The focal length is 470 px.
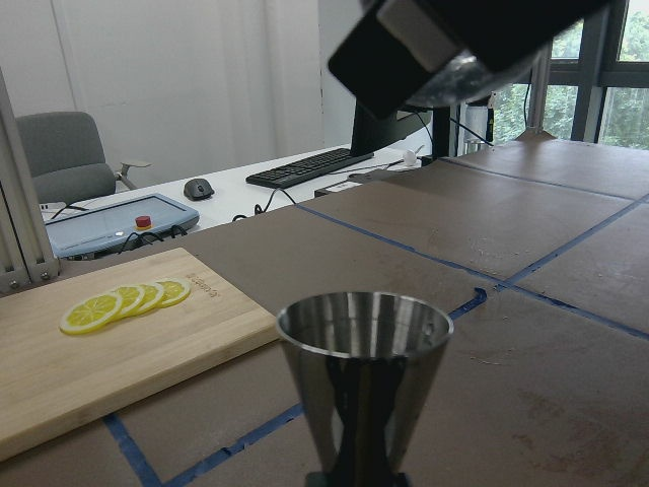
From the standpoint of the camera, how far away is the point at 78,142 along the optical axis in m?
2.13

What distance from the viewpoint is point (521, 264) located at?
565 mm

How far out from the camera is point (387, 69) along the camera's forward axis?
0.391 feet

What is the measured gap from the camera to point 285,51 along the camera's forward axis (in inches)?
93.83

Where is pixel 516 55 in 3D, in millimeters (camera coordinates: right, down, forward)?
(31, -31, 77)

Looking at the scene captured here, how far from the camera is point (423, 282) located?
1.744 ft

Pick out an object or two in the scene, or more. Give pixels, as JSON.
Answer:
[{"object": "glass", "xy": [457, 76]}]

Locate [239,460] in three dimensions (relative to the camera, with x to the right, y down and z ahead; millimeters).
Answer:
(-57, 142, 313)

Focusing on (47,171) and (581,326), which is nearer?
(581,326)

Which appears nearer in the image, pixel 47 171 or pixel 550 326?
pixel 550 326

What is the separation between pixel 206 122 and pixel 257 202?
1.73m

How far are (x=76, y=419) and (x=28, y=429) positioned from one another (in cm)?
3.0

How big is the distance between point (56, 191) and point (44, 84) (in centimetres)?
52.8

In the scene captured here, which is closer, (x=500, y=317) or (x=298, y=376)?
(x=298, y=376)

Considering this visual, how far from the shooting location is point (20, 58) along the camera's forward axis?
6.735 feet

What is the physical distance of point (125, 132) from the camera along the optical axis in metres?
2.43

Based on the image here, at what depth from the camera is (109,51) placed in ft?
7.45

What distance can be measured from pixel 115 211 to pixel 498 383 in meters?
0.92
